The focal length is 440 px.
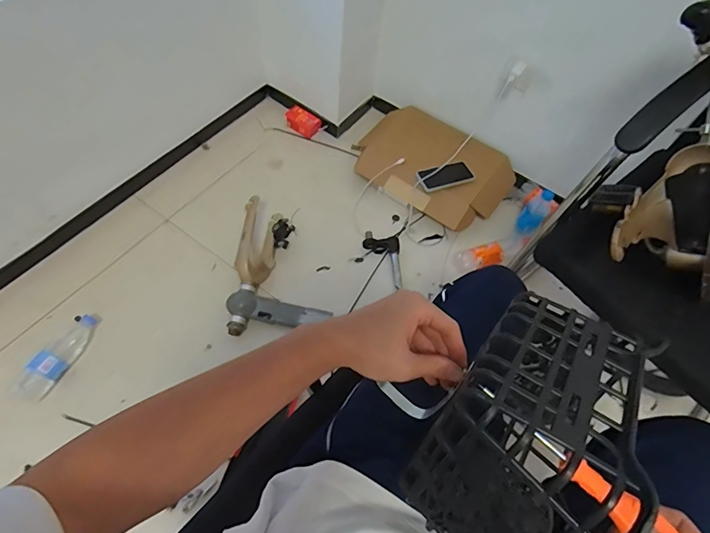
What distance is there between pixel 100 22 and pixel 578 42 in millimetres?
1154

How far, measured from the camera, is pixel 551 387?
0.319m

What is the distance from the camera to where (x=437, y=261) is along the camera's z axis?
4.105 ft

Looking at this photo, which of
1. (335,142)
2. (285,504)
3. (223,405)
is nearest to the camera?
(223,405)

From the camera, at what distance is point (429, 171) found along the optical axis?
1245mm

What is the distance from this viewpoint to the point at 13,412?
938 millimetres

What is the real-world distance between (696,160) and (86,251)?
1320mm

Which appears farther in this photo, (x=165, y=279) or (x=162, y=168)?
(x=162, y=168)

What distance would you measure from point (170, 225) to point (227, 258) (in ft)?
0.610

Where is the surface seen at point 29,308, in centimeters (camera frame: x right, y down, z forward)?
(-79.0, 10.3, 106.3)

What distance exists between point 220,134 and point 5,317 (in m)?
0.767

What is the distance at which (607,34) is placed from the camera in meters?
1.092

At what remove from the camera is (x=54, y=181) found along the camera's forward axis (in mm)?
1094

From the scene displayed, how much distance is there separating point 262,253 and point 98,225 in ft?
1.541

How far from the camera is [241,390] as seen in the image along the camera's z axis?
34.4cm

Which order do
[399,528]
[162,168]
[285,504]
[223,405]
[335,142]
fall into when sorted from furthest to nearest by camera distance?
[335,142] > [162,168] > [285,504] > [399,528] > [223,405]

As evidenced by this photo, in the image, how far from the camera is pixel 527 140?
4.300 ft

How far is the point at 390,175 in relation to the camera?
1295mm

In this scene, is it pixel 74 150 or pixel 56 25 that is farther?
pixel 74 150

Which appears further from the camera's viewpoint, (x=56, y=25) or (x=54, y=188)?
(x=54, y=188)

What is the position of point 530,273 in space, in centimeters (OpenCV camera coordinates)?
(49.2, 1.8, 123.2)

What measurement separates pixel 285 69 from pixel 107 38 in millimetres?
607

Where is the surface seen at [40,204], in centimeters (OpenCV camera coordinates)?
(-78.8, -15.6, 109.9)
